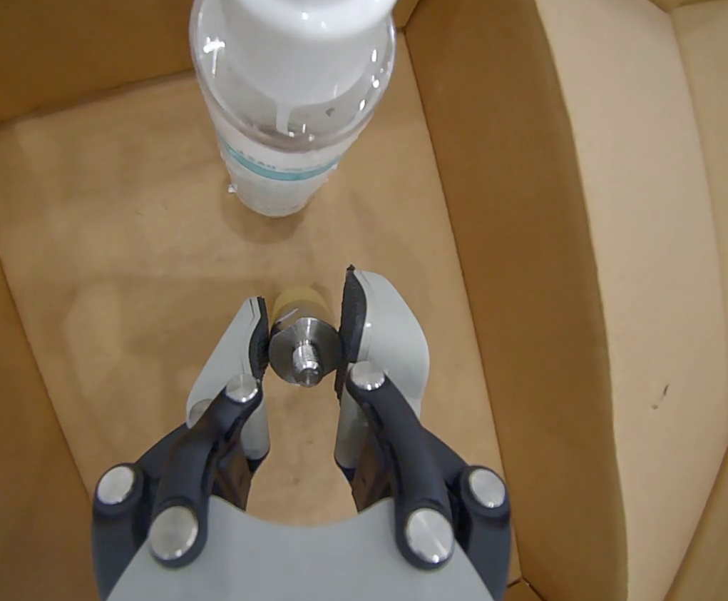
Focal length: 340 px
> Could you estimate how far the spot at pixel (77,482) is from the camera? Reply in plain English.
Its depth is about 13.5 centimetres.
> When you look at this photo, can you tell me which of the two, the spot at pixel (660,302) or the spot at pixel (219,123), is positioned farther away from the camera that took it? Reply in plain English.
Looks like the spot at pixel (660,302).
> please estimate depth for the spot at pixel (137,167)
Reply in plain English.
The depth is 13.5 centimetres.
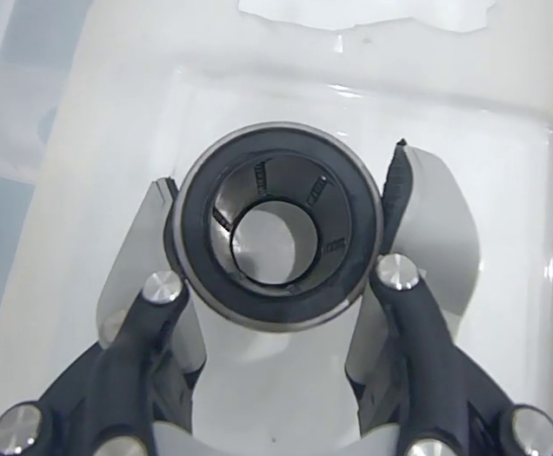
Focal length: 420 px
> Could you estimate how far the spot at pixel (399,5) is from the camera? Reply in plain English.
Its depth is about 18.6 centimetres.
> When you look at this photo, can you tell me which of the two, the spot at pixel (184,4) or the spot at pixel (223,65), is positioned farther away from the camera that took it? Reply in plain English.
Looks like the spot at pixel (223,65).
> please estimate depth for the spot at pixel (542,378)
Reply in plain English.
The depth is 16.4 centimetres.
